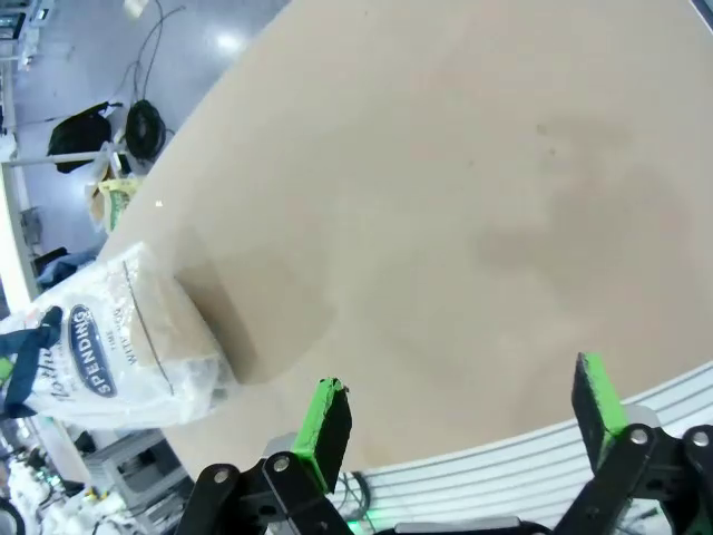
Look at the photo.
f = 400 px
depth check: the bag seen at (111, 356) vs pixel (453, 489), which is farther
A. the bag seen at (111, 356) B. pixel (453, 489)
B
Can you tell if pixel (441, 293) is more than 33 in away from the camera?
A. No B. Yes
A
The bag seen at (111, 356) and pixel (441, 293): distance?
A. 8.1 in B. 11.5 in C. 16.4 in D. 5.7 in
C
